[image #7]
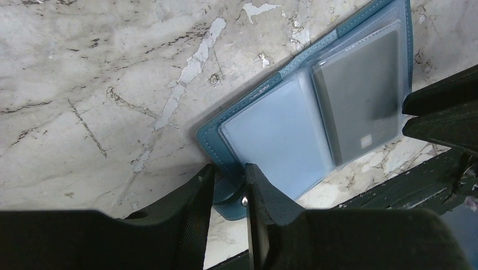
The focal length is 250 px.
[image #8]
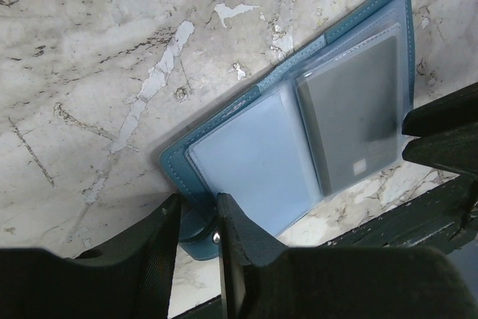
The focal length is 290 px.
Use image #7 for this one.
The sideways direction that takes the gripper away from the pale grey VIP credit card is left.
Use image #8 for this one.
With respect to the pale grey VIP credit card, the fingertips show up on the left side of the frame.
